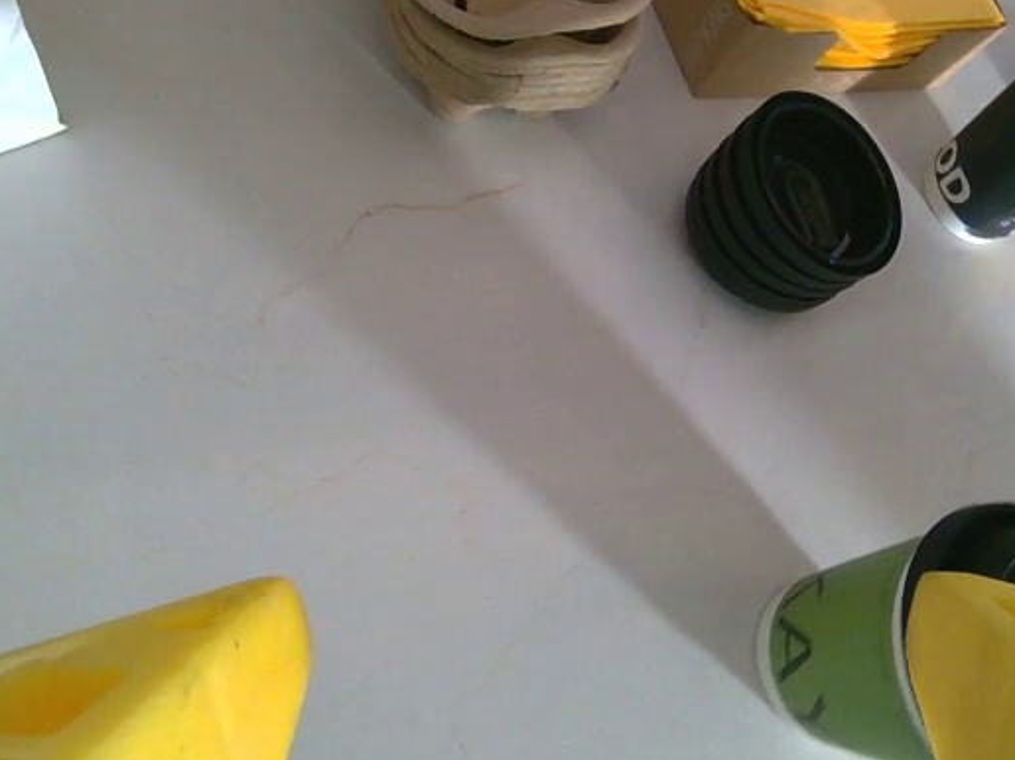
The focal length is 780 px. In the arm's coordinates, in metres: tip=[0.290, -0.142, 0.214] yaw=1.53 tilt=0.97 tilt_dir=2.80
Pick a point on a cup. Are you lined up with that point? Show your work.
Cup: pixel (832, 633)
Going straight down, the gripper lands at: (373, 676)
Error right in the image ~ 0.138 m
Error up in the image ~ 0.013 m
Image right, in the arm's axes = (cos(yaw), sin(yaw)) = (cos(1.53), sin(1.53)) = (0.041, 0.999)
Image up, in the arm's axes = (-sin(yaw), cos(yaw)) = (-0.999, 0.041)
Move = error right * image right + error up * image up = 0.138 * (0.041, 0.999) + 0.013 * (-0.999, 0.041) = (-0.007, 0.138) m
Goal = tip + move = (0.290, -0.142) + (-0.007, 0.138) = (0.283, -0.004) m
Distance to move = sqrt((-0.007)**2 + 0.138**2) = 0.138 m
Lined up (within 0.02 m)? 0.138 >= 0.02, so no
